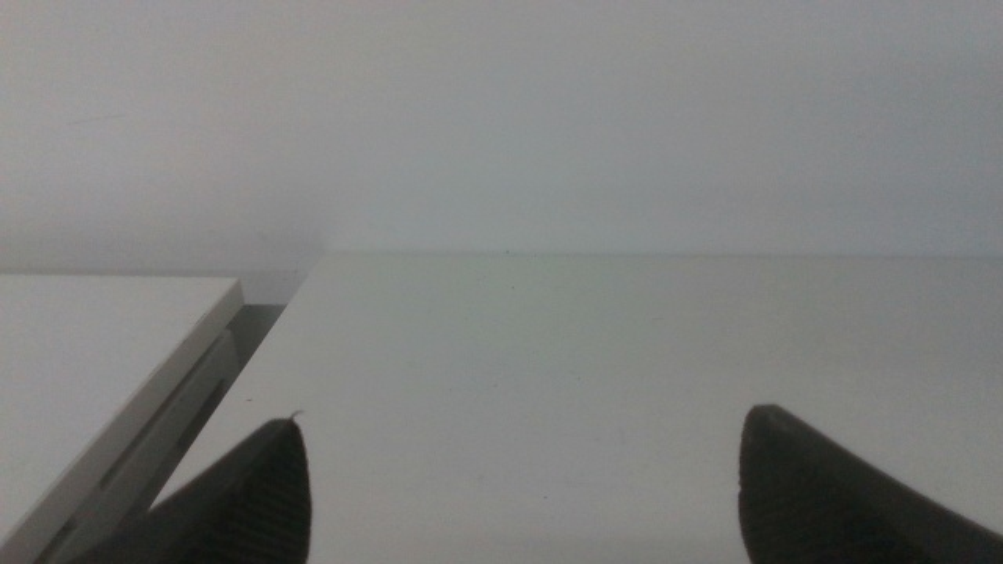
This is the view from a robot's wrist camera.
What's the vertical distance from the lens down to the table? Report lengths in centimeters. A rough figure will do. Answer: 27 cm
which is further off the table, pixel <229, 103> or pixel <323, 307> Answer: pixel <229, 103>
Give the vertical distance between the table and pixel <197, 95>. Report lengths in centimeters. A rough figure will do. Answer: 14 cm
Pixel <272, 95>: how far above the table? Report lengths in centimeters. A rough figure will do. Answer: 14 cm
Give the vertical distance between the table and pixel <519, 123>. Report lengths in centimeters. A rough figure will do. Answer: 12 cm
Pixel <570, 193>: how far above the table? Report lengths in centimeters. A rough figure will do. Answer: 6 cm
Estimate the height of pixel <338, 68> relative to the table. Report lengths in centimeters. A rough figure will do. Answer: 16 cm
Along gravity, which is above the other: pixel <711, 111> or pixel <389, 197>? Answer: pixel <711, 111>
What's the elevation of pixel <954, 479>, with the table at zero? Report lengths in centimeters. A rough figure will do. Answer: 0 cm
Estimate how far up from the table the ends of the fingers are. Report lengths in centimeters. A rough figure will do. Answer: 19 cm
